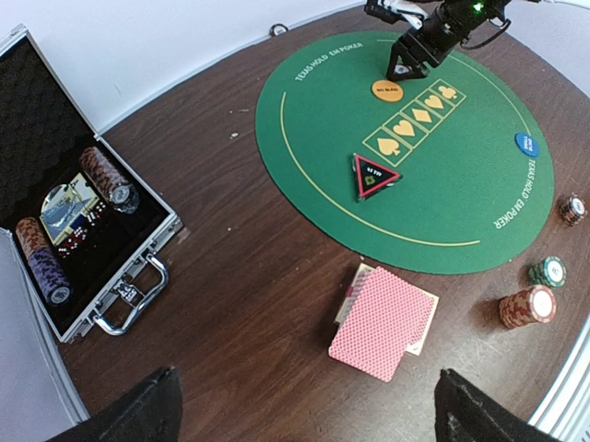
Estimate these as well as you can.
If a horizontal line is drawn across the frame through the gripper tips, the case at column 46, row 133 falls above it.
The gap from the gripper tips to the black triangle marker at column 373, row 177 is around 30.5 centimetres.
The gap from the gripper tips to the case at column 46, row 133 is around 43.2 centimetres.
